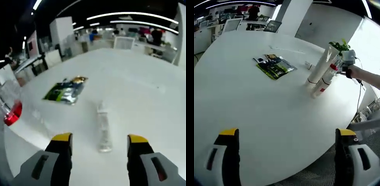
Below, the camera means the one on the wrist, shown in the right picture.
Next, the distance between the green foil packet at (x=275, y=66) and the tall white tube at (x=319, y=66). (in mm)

It comes to 184 mm.

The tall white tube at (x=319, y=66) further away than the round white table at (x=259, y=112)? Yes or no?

yes

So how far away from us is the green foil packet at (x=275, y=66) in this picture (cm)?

Close to 34 cm.

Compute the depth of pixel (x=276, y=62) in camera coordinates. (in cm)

Pixel (x=276, y=62) sits about 36 cm away.

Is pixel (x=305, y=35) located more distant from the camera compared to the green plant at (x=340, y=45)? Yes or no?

yes

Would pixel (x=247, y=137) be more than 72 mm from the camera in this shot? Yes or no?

yes

